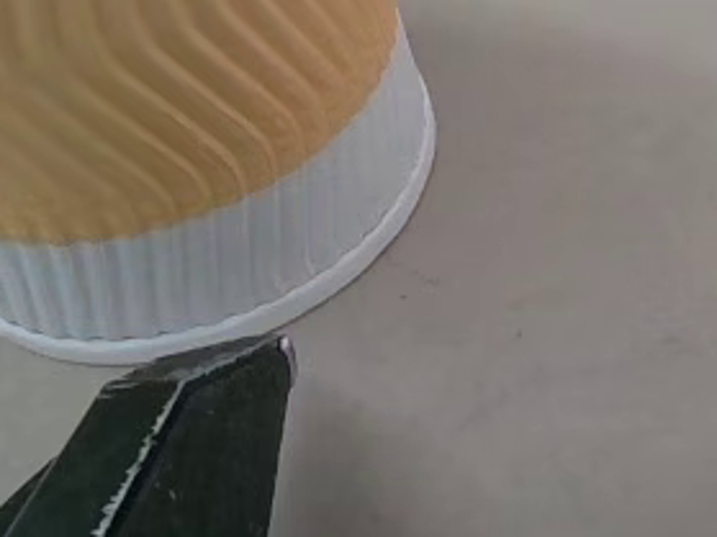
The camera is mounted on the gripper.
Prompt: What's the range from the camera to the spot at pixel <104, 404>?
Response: 7.6 centimetres

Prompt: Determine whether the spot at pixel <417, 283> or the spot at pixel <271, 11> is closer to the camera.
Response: the spot at pixel <271, 11>

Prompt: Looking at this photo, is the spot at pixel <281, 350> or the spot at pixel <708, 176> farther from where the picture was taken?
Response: the spot at pixel <708, 176>

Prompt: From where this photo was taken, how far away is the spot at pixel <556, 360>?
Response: 11.7 centimetres

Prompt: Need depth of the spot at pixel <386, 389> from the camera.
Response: 11.9 centimetres

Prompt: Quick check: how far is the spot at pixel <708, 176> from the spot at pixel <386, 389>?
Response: 5.3 centimetres

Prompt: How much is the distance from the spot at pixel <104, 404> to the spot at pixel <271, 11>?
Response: 4.8 centimetres

